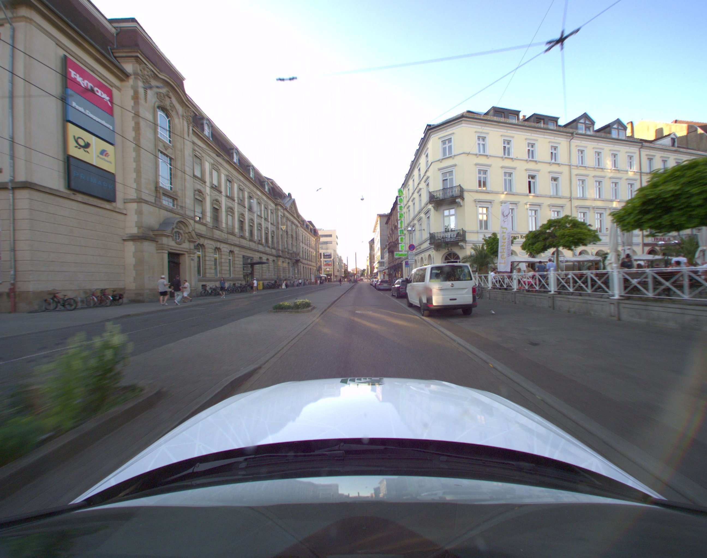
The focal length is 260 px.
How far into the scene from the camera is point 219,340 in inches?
248

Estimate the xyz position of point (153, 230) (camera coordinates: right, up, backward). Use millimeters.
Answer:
(-15953, 3646, -20650)

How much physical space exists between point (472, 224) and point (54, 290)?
29791mm

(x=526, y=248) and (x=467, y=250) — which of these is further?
(x=467, y=250)

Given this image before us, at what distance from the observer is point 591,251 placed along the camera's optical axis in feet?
91.1

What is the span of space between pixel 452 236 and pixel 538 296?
13.8 metres

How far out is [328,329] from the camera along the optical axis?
7.77 metres

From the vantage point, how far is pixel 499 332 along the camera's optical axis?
6631mm

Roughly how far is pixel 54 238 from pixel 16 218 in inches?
64.3

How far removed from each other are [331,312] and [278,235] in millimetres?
45636

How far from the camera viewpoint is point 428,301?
9.50 m

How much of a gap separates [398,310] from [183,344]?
8104 millimetres

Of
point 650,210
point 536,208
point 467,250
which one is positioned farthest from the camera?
point 536,208

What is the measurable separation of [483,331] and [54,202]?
23.2 meters

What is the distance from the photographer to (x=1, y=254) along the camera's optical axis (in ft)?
48.4

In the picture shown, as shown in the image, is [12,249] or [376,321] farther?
[12,249]

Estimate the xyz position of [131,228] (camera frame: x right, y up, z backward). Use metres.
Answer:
(-16.98, 3.64, -19.81)

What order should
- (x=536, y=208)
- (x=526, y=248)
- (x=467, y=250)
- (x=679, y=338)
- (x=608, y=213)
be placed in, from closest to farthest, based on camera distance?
(x=679, y=338), (x=608, y=213), (x=526, y=248), (x=467, y=250), (x=536, y=208)

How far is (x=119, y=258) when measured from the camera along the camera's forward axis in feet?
63.9

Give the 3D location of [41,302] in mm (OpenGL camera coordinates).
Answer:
(-17422, -1335, -14546)

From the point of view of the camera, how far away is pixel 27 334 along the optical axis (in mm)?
7821

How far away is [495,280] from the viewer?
14.5 m
